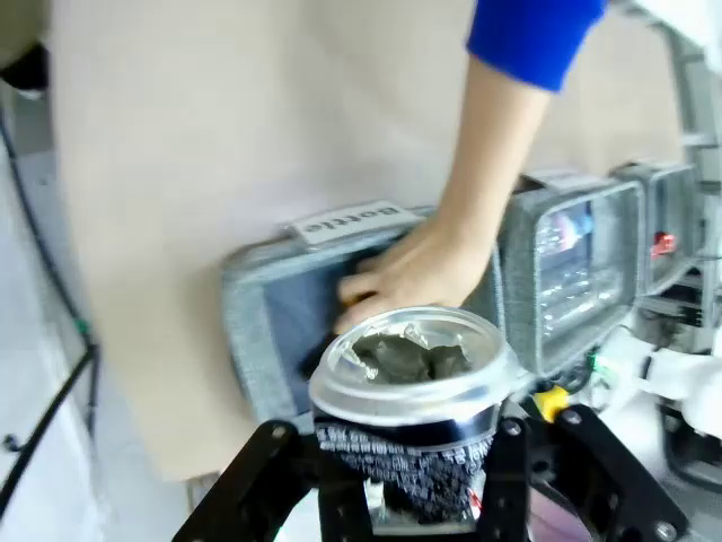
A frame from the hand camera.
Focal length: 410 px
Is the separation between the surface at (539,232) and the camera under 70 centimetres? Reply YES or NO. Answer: YES.
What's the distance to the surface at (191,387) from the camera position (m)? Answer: 0.401 metres.
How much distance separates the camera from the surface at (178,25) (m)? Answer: 0.328 metres.
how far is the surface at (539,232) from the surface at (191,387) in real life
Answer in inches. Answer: 16.4 inches.
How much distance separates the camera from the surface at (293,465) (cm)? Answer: 11.1 centimetres.
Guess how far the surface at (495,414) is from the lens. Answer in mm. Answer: 99 millimetres.
